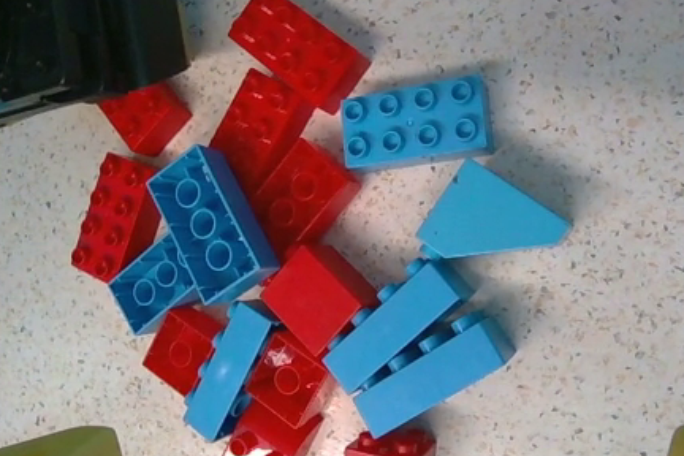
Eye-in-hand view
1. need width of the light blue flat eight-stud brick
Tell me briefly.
1.3 inches, roughly.
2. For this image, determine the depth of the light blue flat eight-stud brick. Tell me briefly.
Its depth is about 10.5 inches.
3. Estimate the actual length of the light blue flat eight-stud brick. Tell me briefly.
close to 2.5 inches
